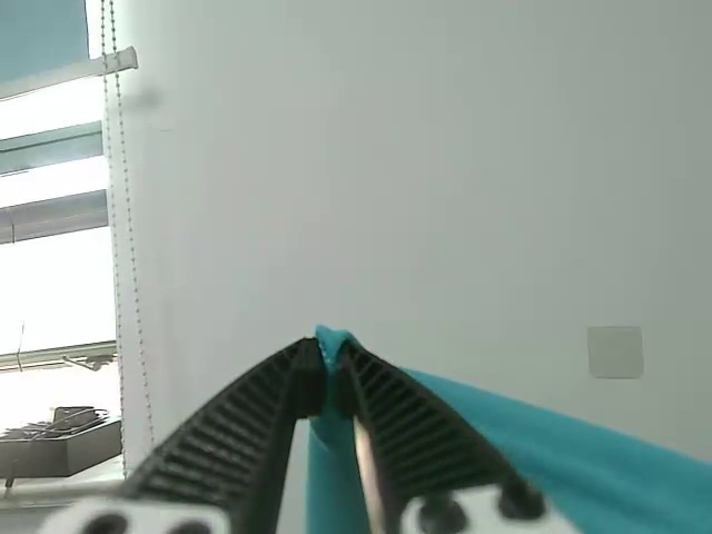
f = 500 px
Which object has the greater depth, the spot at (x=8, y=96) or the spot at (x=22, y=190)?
spot at (x=22, y=190)
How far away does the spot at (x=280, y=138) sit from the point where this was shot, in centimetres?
66.6
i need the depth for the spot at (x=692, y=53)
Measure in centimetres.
59.0
